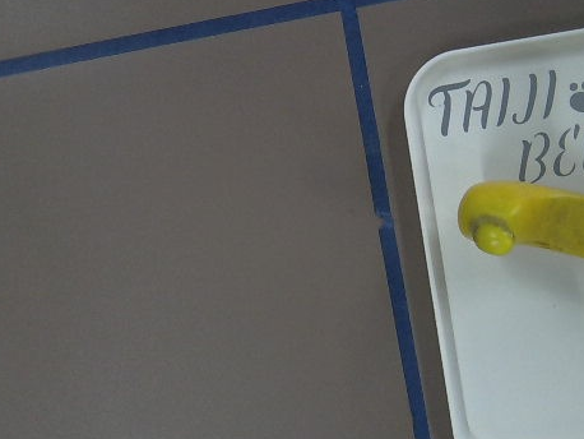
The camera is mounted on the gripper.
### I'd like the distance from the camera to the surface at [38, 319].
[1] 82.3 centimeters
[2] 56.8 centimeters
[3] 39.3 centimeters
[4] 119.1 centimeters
[3]

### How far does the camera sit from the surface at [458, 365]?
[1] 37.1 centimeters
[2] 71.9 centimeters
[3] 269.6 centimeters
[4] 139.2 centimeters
[1]

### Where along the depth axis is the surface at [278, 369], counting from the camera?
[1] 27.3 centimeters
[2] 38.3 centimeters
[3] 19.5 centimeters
[2]

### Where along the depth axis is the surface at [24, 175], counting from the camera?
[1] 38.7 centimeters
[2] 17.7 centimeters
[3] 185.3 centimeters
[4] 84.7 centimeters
[1]

